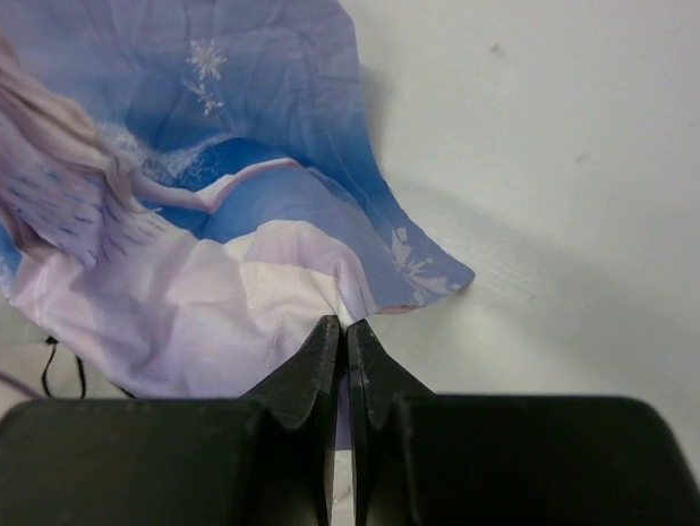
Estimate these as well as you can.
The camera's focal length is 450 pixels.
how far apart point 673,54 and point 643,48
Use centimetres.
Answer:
around 2.6 cm
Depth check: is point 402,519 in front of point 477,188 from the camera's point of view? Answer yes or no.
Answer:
yes
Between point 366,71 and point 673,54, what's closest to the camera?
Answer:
point 673,54
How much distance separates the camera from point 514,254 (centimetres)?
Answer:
around 43.9 cm
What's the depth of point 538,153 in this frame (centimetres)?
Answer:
around 44.8 cm
